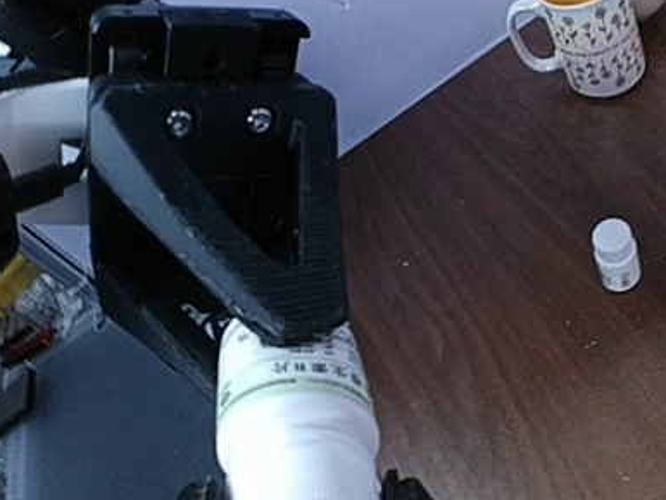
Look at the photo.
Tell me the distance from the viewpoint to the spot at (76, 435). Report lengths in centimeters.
65.8 centimeters.
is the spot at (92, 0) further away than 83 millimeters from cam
Yes.
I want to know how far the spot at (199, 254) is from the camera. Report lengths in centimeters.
11.6 centimeters.
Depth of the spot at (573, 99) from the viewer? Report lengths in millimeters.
558 millimeters.
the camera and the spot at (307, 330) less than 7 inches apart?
Yes.
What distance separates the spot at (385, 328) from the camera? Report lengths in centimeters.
52.9 centimeters.
